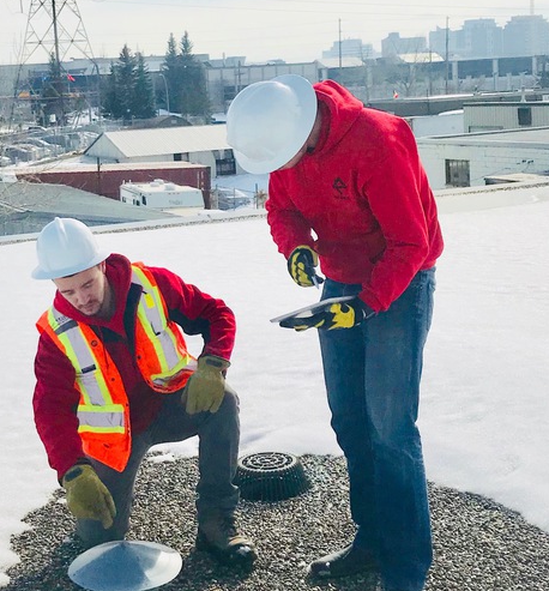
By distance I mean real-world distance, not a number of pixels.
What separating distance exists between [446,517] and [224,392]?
1.02 metres

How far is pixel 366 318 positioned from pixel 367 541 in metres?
0.87

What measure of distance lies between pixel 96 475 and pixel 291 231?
106cm

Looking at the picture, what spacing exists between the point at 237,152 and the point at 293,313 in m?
0.54

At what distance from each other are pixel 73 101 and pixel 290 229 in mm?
40686

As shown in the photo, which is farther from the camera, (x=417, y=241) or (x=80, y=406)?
(x=80, y=406)

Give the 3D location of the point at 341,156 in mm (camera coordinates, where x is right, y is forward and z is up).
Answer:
(199, 2765, 416)

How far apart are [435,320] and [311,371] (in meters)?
1.42

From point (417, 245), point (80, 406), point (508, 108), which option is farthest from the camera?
point (508, 108)

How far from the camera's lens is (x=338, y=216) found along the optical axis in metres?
2.95

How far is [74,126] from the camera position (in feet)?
162

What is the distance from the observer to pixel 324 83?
2.93 meters

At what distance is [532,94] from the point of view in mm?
47288

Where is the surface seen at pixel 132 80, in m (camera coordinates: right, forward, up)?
(-9.11, 59.11, 13.76)

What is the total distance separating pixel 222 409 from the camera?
3.37 metres

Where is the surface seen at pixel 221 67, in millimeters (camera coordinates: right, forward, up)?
(-4291, 74181, 18292)

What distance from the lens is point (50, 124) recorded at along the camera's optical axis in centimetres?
5123

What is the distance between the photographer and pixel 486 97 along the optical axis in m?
48.9

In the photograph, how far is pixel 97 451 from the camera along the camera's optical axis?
328 cm

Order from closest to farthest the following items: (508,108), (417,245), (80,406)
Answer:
(417,245) < (80,406) < (508,108)

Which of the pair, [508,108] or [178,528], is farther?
[508,108]

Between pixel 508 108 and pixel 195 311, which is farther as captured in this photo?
pixel 508 108

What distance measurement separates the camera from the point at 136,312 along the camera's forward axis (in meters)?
3.25
